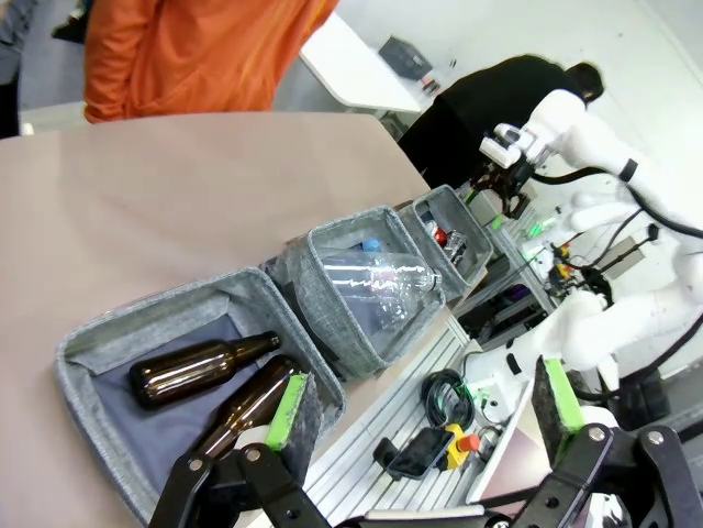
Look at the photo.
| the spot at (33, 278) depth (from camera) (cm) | 35.7 |
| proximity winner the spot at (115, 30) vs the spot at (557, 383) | spot at (557, 383) |
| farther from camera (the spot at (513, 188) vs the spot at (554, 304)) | spot at (554, 304) |
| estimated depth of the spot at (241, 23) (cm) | 61.9 |
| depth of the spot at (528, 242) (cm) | 196.1 |
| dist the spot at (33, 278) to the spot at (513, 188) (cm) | 83.5 |
